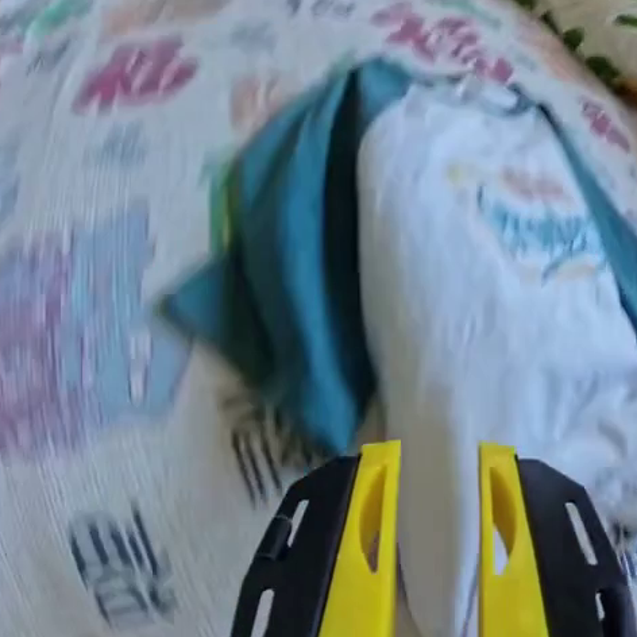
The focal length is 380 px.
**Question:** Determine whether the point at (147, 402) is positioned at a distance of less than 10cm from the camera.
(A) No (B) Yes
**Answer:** (A) No

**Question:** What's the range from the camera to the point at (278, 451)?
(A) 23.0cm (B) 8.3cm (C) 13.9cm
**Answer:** (A) 23.0cm

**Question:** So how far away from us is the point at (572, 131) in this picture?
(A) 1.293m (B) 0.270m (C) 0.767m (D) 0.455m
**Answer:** (D) 0.455m

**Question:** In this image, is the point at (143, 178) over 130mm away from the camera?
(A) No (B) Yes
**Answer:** (B) Yes

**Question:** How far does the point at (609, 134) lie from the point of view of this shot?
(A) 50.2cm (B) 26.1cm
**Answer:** (A) 50.2cm

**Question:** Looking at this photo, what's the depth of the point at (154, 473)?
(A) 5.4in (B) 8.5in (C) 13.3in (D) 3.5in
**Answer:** (B) 8.5in

